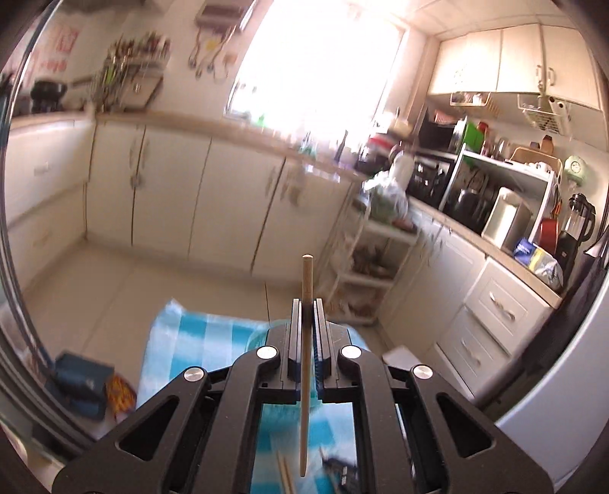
[request] is the camera less than 50 cm away from the point at 206,312
Return a boolean.
[reply] False
[request] Is the point at 451,223 or the white rack at 365,258 the nearer one?
[reply] The point at 451,223
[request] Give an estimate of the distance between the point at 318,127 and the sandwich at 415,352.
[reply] I can't find the sandwich in this picture.
